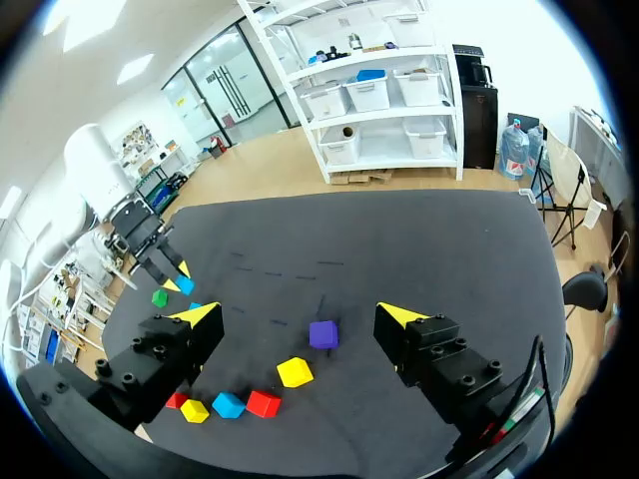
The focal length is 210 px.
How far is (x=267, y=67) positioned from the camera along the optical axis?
2.534 meters

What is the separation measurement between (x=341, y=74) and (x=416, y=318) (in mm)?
1885

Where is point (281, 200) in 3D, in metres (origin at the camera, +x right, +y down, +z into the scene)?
(-0.065, -0.084, 0.535)

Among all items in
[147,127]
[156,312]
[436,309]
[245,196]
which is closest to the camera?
[436,309]

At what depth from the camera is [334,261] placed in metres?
0.342

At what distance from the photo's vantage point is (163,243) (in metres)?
0.330

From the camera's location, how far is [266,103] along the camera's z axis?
3.096 m

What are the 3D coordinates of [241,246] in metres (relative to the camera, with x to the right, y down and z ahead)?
(-0.149, 0.033, 0.469)

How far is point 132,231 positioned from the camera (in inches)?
10.40

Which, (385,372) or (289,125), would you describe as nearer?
(385,372)

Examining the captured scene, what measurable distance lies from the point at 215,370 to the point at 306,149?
103.49 inches

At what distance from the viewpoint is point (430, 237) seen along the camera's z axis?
0.296 metres

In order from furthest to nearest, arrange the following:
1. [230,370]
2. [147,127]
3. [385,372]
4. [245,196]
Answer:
1. [147,127]
2. [245,196]
3. [230,370]
4. [385,372]

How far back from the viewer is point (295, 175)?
2181 millimetres

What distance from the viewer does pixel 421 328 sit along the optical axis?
0.066 meters

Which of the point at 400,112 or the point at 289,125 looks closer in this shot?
the point at 400,112

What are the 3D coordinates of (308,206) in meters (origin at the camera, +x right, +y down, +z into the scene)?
(0.004, -0.060, 0.473)

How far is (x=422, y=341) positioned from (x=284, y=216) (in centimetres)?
44.0

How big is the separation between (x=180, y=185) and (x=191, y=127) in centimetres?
132.8

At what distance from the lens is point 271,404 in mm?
193

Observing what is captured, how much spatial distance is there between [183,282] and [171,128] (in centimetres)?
470.4

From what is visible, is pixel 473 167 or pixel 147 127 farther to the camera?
pixel 147 127

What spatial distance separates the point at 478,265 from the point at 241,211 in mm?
577
